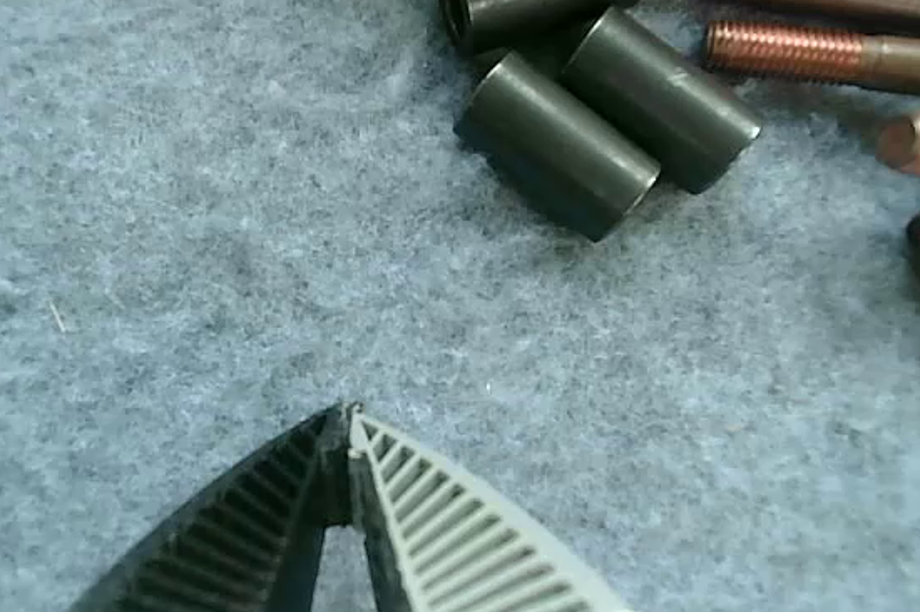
how long is the sleeves
0.034 m
From where this photo was taken, how far away is the sleeves?
0.134 m
